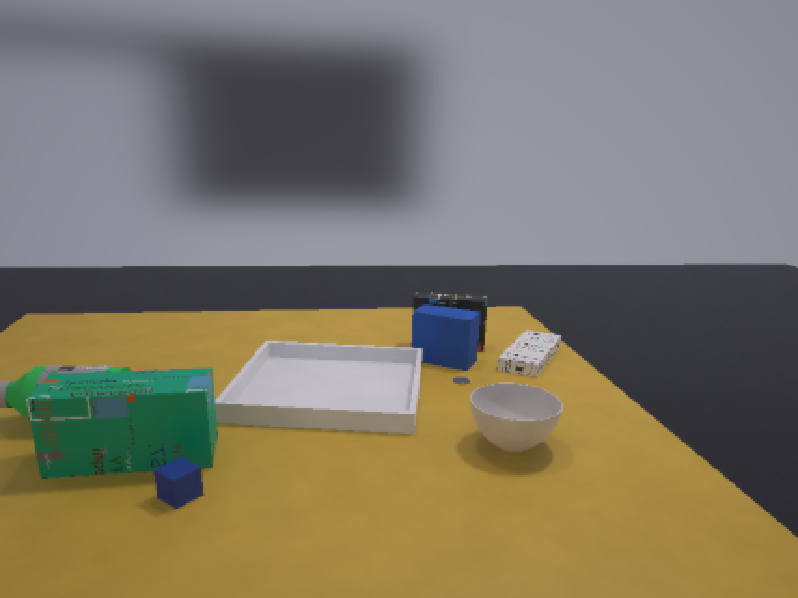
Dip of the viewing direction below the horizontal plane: 15°
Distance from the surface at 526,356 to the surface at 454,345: 10.6 cm
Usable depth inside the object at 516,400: 4.7 cm
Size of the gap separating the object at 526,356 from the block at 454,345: 3.7 cm
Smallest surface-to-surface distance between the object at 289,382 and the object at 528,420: 6.3 cm
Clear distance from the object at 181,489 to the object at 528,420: 27.6 cm
